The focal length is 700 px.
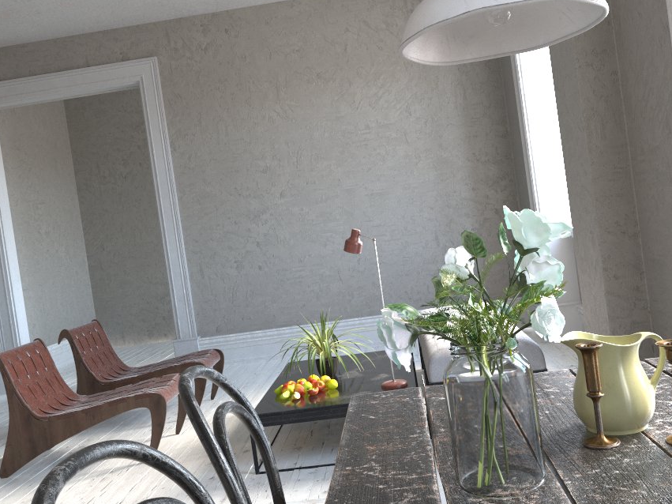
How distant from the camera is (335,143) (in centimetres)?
649

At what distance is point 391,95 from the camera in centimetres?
643

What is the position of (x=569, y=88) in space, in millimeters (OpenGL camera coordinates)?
(1176, 825, -3502)

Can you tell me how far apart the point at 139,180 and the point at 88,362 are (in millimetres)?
4589

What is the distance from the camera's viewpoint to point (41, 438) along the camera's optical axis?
3.97m

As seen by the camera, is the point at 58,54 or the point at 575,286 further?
the point at 58,54

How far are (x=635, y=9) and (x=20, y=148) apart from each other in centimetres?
684

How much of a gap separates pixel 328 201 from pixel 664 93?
3935mm

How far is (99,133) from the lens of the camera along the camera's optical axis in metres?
9.07

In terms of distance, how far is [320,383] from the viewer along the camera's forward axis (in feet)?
12.3

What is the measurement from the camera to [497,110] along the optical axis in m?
6.36

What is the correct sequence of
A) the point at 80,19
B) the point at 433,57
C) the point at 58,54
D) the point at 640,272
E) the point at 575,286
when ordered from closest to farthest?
1. the point at 433,57
2. the point at 640,272
3. the point at 575,286
4. the point at 80,19
5. the point at 58,54

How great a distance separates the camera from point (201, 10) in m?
6.44

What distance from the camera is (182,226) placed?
664 cm

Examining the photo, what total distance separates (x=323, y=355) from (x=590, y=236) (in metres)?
1.57

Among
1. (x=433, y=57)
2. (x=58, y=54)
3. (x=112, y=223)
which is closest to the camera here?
(x=433, y=57)

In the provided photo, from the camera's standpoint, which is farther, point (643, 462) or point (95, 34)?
point (95, 34)

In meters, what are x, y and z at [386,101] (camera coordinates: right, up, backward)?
(0.47, 1.39, -6.44)

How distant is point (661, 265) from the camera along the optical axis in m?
3.15

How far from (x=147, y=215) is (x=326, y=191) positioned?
347 cm

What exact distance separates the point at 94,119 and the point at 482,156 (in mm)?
5278

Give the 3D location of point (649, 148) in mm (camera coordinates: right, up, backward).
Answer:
(1393, 458, -3092)

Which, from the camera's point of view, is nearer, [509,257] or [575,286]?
[575,286]
